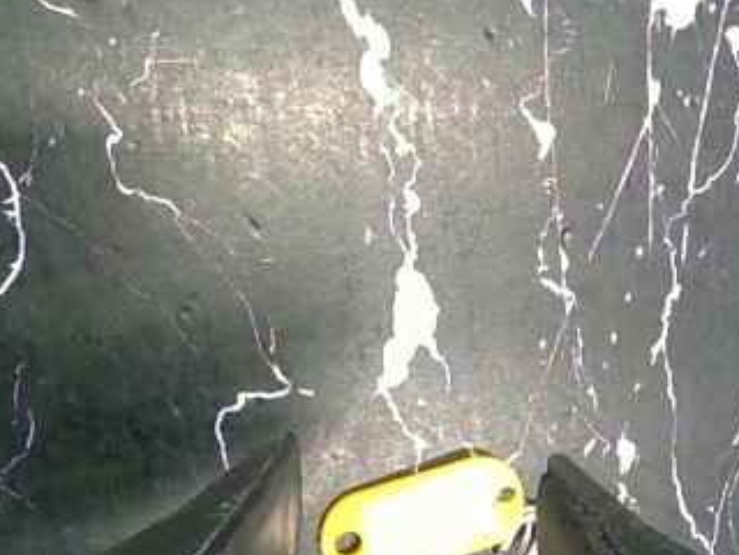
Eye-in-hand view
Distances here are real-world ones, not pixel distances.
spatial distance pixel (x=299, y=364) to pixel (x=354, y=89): 6.0 cm.
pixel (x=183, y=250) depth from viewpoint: 18.8 cm.
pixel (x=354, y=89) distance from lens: 19.5 cm.
